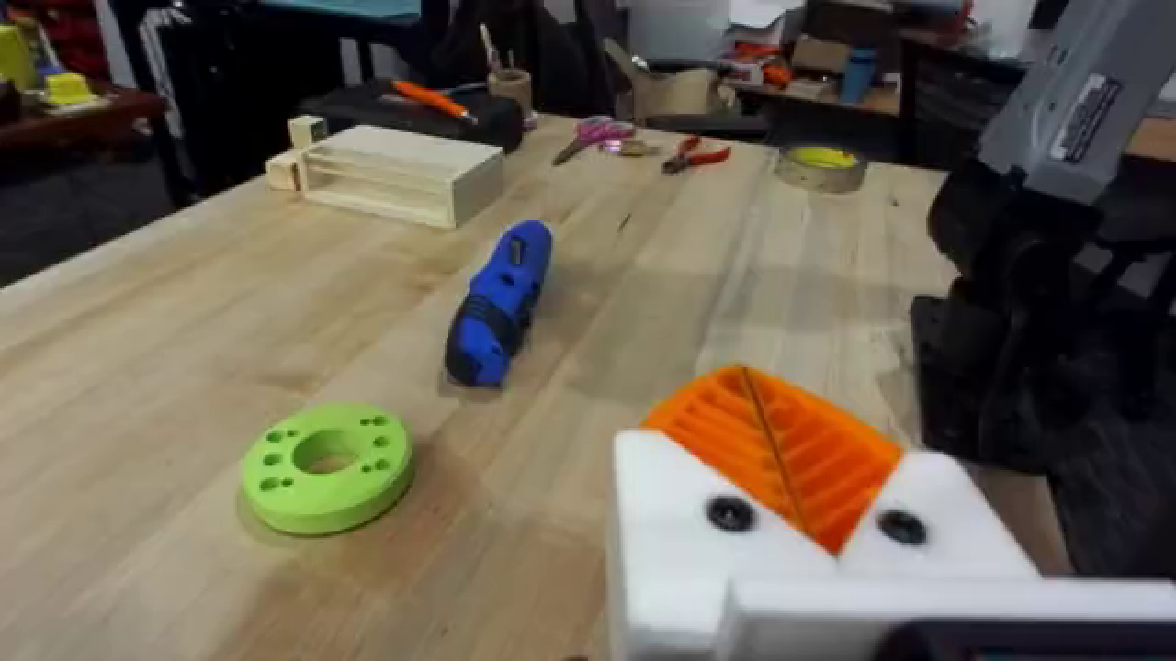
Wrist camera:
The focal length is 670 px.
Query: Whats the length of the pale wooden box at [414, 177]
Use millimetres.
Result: ~211 mm
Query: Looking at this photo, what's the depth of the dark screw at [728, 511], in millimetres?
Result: ~115 mm
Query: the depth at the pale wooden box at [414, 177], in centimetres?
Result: ~66.5 cm
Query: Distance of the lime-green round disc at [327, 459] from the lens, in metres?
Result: ~0.386 m
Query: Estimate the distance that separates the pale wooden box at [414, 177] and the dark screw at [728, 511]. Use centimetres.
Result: ~61.2 cm
